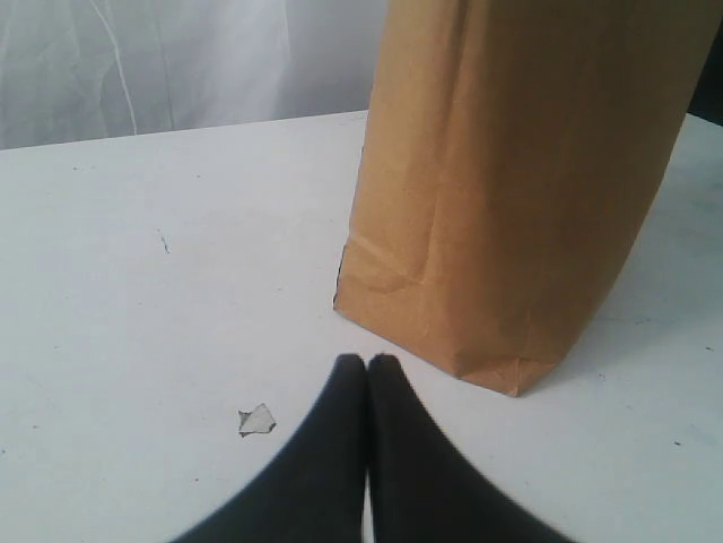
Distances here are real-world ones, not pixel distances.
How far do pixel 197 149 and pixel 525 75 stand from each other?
0.48m

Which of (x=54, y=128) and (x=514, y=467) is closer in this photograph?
(x=514, y=467)

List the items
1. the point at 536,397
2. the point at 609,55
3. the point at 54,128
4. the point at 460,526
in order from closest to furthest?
the point at 460,526
the point at 609,55
the point at 536,397
the point at 54,128

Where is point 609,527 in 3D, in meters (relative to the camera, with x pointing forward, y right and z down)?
(0.270, 0.120, 0.135)

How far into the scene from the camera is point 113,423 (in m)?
0.31

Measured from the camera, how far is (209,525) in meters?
0.06

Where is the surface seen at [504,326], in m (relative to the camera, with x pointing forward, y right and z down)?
(0.316, 0.082, 0.045)

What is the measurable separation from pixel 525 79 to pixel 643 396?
22.1 cm

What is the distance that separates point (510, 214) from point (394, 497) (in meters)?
0.23

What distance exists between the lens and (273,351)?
1.195 feet

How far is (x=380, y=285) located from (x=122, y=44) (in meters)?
0.49

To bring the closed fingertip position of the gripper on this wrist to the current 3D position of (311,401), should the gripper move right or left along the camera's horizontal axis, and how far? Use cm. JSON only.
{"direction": "left", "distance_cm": 3.0}

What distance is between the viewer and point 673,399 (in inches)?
13.64

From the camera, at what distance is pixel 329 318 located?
39.5cm

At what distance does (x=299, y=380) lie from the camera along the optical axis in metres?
0.34

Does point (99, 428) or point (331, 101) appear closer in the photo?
point (99, 428)

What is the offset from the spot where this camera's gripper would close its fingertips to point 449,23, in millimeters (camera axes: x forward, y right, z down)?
(124, 37, -129)

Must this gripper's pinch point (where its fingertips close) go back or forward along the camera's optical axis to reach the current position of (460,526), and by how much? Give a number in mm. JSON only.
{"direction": "back", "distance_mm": 58}

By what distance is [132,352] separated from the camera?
1.171 feet

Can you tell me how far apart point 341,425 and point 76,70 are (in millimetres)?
687

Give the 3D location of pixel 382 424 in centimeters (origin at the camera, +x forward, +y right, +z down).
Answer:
(8.8, 0.4, 2.8)

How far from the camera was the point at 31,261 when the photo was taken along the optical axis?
1.439 feet

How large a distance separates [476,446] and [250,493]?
0.864ft

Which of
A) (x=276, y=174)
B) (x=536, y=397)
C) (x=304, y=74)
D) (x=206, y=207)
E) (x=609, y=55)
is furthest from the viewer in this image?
(x=304, y=74)

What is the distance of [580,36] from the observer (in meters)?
0.23

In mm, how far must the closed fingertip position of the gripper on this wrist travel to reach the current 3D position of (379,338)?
260

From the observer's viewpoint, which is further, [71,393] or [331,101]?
[331,101]
